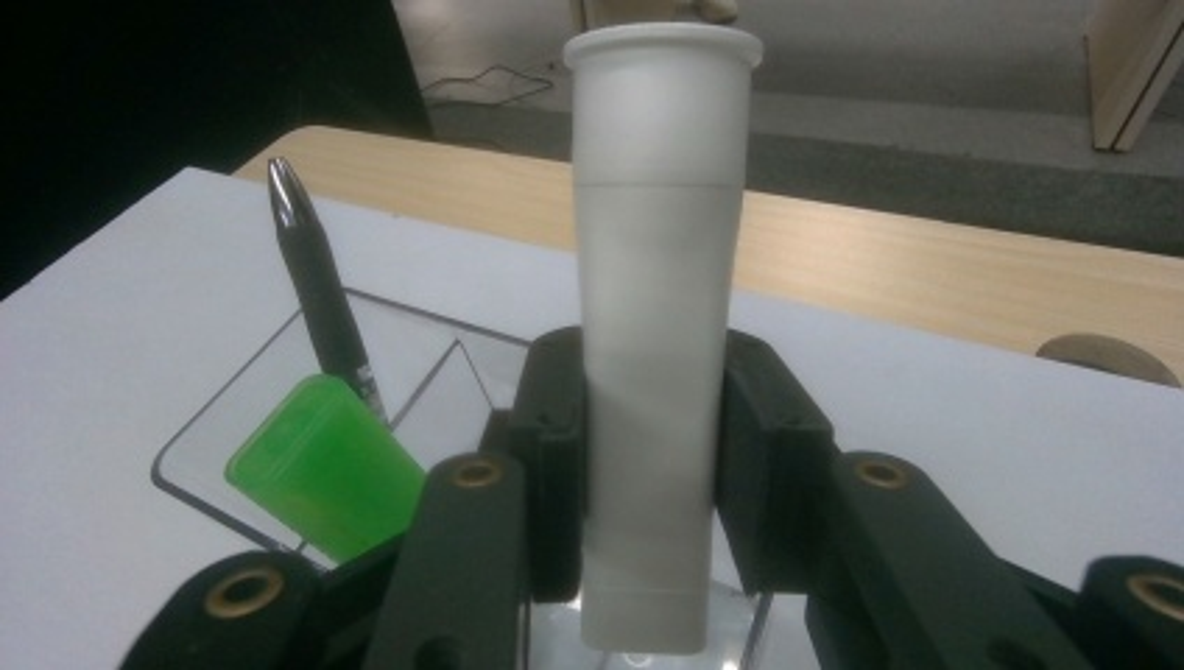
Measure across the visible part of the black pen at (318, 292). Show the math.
Real size: about 1.0 cm
Opposite edges: (300, 299), (342, 285)
Size in the image = sqrt((342 - 300)^2 + (299 - 285)^2) = 44 px
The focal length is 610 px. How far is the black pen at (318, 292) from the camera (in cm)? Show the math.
Depth = focal length * real size / size in the image = 610 * 1.0 / 44 = 13.9 cm
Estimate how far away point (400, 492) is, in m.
0.110
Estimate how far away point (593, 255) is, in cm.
8.1
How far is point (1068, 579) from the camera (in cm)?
18.2
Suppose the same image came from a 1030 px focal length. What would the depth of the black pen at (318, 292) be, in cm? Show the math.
Depth = focal length * real size / size in the image = 1030 * 1.0 / 44 = 23.4 cm
